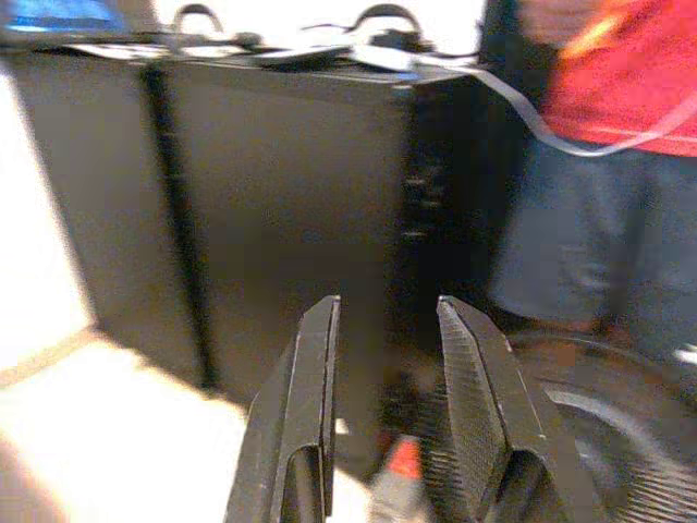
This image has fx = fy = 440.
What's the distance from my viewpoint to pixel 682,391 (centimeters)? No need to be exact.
roughly 42 cm
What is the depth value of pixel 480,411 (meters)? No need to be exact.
roughly 0.08 m
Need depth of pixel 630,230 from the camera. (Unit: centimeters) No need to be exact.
roughly 58 cm
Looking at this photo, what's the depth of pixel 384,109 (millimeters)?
roughly 513 mm
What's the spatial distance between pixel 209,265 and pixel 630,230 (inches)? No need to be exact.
roughly 27 in
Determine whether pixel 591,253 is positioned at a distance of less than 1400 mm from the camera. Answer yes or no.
yes
